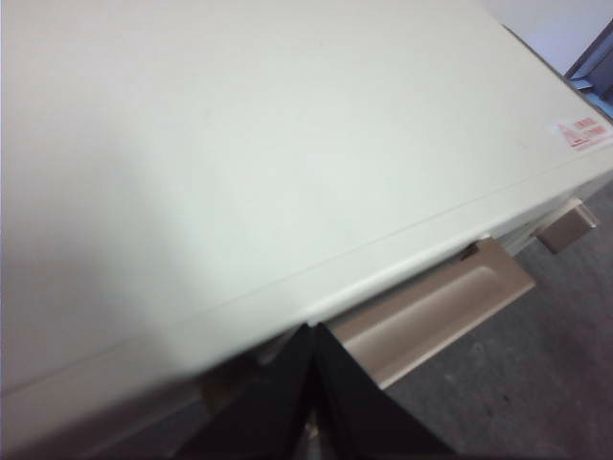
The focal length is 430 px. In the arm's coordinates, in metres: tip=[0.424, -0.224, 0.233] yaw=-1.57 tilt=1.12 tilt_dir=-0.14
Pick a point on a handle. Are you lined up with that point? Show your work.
Handle: at (431, 315)
Where the gripper would land, going straight down: (317, 335)
Gap right in the picture ≈ 0.044 m
Gap up in the picture ≈ 0.019 m
Picture right, in the arm's axes = (cos(yaw), sin(yaw)) = (cos(-1.57), sin(-1.57)) = (0.001, -1.000)
Picture up, in the arm's axes = (-sin(yaw), cos(yaw)) = (1.000, 0.001)
Move = gap right × picture right + gap up × picture up = 0.044 × (0.001, -1.000) + 0.019 × (1.000, 0.001) = (0.019, -0.044) m
New position = tip + move = (0.424, -0.224) + (0.019, -0.044) = (0.443, -0.268) m
Distance to move = √(0.019² + (-0.044)²) = 0.048 m
Lined up (within 0.02 m)? 0.048 ≥ 0.02, so no
